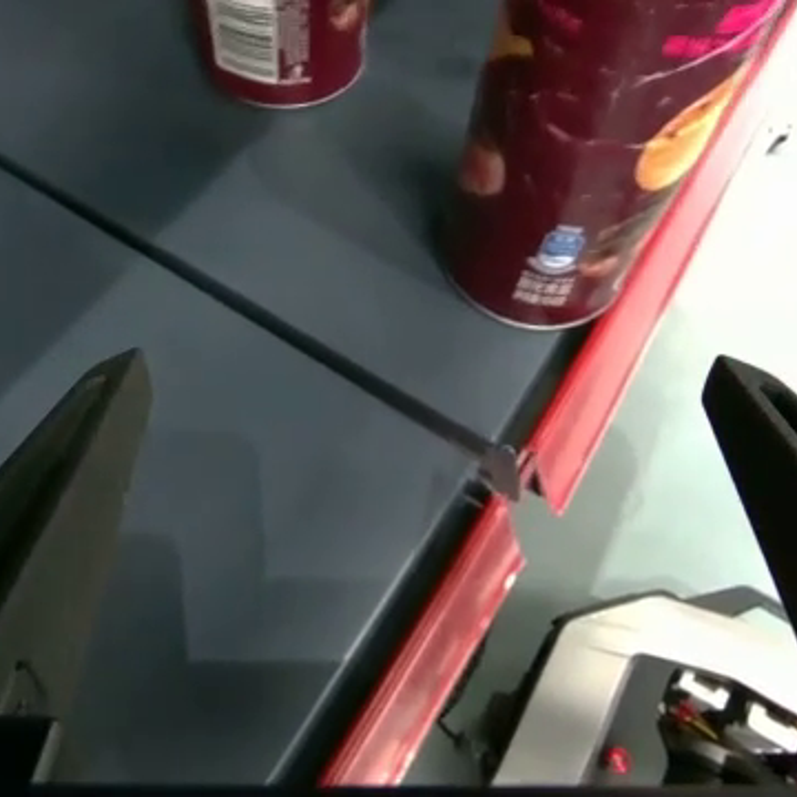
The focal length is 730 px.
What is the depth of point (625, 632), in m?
0.934
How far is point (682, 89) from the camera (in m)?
0.168
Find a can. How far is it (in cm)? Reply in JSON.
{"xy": [612, 74], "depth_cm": 16.5}
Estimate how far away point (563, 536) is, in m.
1.197
